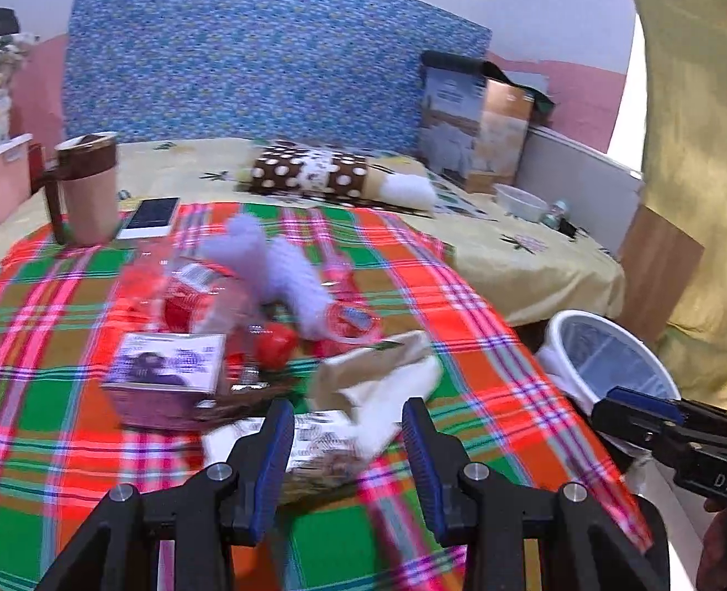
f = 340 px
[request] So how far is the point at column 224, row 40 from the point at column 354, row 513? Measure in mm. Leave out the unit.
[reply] 1510
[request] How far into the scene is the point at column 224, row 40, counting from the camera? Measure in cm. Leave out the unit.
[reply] 98.8
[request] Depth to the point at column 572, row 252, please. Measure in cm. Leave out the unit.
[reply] 94.5
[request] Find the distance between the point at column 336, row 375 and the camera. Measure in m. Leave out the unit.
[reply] 0.196
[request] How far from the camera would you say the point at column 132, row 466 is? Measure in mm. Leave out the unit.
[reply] 143
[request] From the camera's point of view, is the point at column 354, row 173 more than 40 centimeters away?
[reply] Yes
